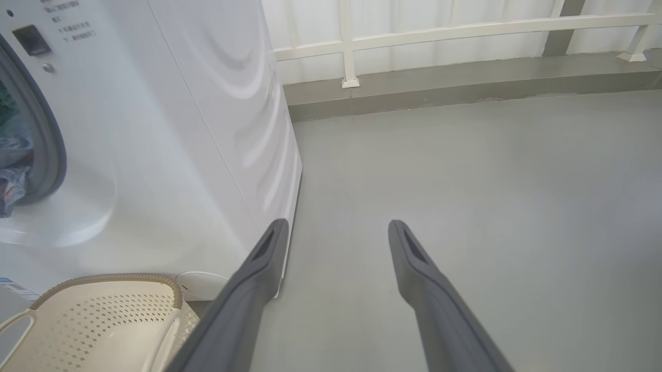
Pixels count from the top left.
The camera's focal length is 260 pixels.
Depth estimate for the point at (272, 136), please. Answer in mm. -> 533
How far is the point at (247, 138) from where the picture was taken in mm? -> 407
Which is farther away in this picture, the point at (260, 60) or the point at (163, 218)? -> point at (260, 60)
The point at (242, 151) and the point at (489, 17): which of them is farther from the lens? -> point at (489, 17)
